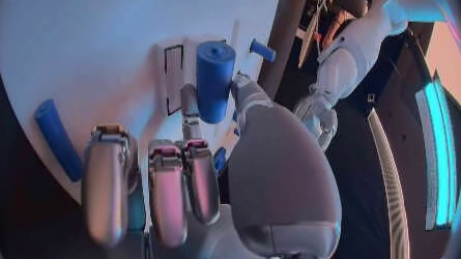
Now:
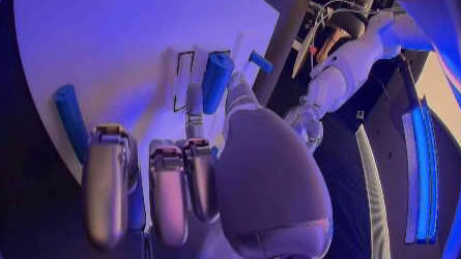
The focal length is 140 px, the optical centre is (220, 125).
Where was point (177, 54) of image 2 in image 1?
[164, 50]
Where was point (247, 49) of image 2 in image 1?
[246, 38]
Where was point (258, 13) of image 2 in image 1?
out of view
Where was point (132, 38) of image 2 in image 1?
[110, 40]
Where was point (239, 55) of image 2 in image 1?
[238, 46]
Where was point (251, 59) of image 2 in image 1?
[252, 49]
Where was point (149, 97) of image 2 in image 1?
[139, 102]
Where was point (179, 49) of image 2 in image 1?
[166, 44]
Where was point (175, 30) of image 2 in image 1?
[159, 24]
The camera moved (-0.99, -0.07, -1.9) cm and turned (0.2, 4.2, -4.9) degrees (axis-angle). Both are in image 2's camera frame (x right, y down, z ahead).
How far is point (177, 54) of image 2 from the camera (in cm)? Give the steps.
Same point in image 1: (164, 50)
Lens distortion: too large to triangulate
Depth ~ 11.5 cm
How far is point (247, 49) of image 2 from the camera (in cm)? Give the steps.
Same point in image 1: (246, 38)
Lens distortion: too large to triangulate
Depth ~ 23.4 cm
